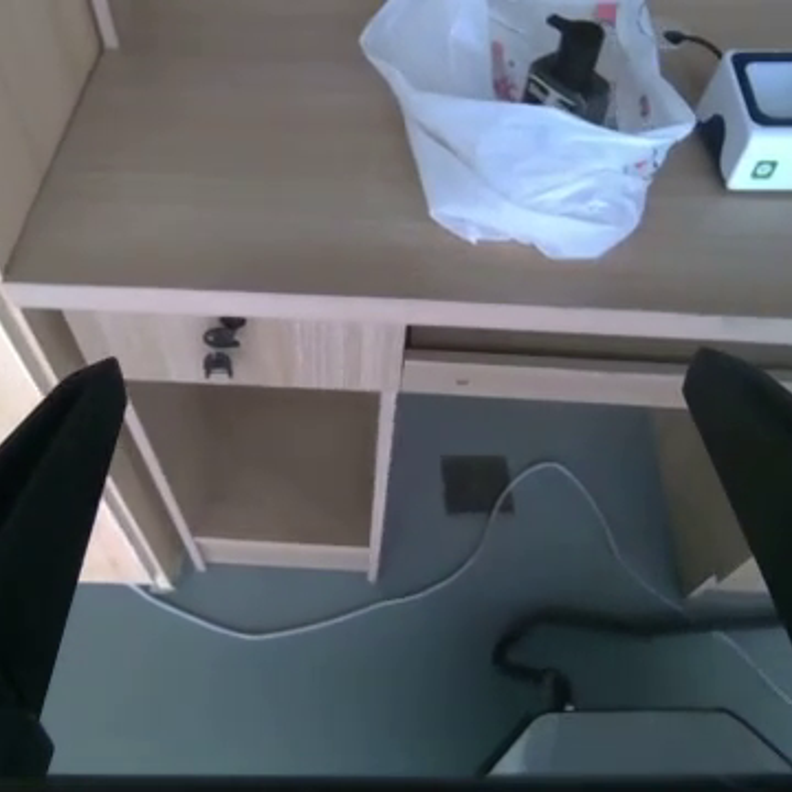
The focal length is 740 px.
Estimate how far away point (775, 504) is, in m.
0.103
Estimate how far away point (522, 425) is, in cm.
128.9
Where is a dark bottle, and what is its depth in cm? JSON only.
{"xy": [566, 86], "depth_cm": 52.8}
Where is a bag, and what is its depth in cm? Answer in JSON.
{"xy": [537, 177], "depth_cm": 51.6}
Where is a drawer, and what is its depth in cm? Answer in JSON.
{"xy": [326, 355], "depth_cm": 62.1}
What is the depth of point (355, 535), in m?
1.067
